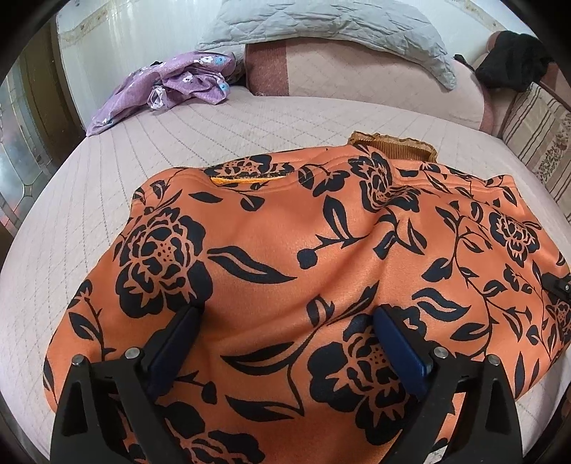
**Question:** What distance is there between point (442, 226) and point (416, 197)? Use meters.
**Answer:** 0.029 meters

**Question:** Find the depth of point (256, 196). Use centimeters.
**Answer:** 14.0 centimeters

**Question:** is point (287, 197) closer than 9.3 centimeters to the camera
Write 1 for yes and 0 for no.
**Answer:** 0

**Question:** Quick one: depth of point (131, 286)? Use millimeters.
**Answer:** 105 millimeters

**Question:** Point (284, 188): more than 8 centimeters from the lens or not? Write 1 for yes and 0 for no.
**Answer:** 1

